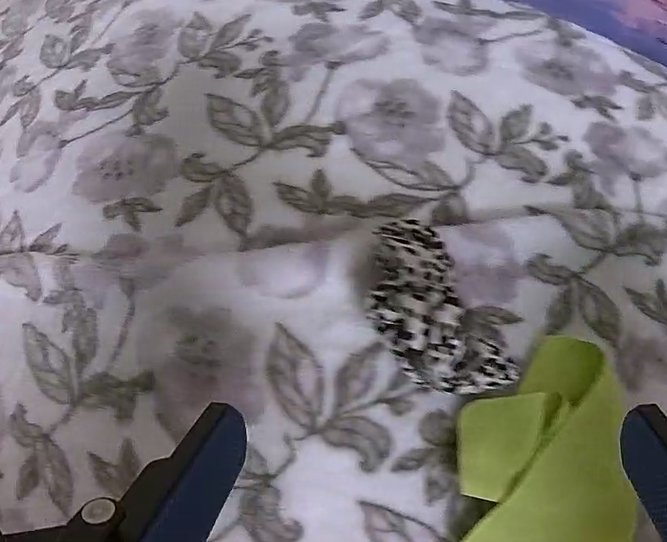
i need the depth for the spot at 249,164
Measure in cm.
That's 28.6 cm.
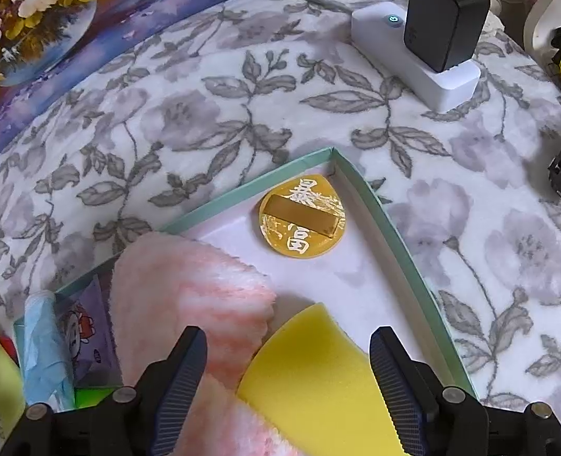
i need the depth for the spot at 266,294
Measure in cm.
That's 18.6 cm.
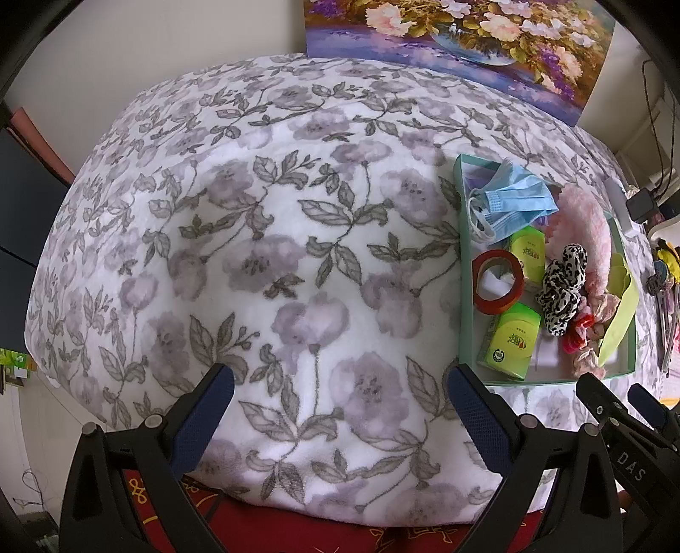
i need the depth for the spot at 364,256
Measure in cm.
That's 23.7 cm.
